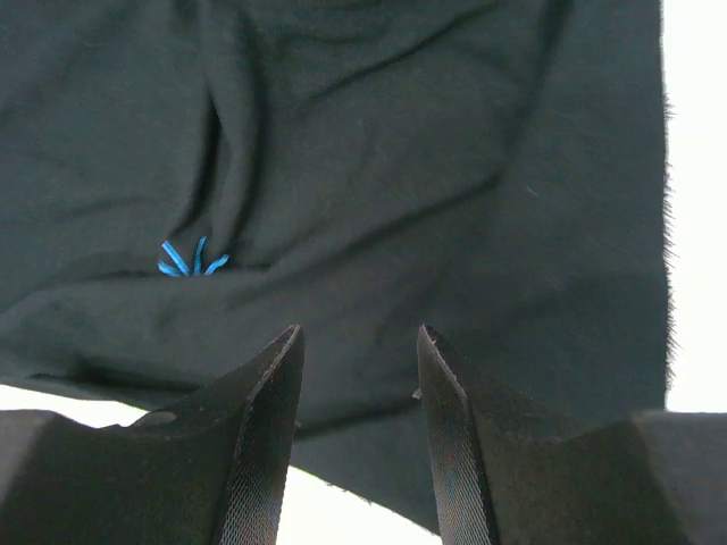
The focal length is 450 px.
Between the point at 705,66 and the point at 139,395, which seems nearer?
the point at 705,66

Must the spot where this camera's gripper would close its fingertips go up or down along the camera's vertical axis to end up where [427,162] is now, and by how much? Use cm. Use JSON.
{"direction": "up", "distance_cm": 6.6}

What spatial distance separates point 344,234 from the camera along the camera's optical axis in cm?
20.8

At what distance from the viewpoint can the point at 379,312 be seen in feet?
0.709

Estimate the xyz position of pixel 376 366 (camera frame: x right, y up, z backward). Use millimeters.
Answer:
(6, -45, -228)

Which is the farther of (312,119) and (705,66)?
(312,119)

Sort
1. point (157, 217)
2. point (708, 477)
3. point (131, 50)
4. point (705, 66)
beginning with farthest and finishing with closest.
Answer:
point (157, 217) → point (131, 50) → point (705, 66) → point (708, 477)

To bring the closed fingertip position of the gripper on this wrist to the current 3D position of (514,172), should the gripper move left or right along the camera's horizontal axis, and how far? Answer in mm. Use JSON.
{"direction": "right", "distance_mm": 60}

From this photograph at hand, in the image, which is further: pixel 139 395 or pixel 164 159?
pixel 139 395

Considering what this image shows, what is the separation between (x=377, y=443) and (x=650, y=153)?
187mm

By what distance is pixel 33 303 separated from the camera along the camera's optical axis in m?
0.294

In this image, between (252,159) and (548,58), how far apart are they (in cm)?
13.2

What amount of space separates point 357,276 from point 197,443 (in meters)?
0.160

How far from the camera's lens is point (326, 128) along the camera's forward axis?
193 millimetres

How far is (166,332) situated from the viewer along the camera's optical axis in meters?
0.263

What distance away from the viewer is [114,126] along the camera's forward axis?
0.235 m

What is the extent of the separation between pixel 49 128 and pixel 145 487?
277mm

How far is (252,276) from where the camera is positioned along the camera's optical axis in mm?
229

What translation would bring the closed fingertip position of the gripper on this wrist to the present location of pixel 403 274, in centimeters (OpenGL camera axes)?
(2.0, 2.1, -5.5)

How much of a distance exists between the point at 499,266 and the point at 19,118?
28.0 cm

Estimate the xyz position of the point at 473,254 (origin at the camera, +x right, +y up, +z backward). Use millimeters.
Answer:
(46, 10, -190)

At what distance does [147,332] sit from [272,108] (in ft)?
0.516

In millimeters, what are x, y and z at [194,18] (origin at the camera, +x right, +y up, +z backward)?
(-75, 116, -197)

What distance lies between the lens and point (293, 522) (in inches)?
11.83

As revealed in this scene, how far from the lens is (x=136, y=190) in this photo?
24.4 cm

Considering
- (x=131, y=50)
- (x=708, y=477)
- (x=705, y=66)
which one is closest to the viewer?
(x=708, y=477)

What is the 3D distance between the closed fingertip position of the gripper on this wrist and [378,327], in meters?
0.071
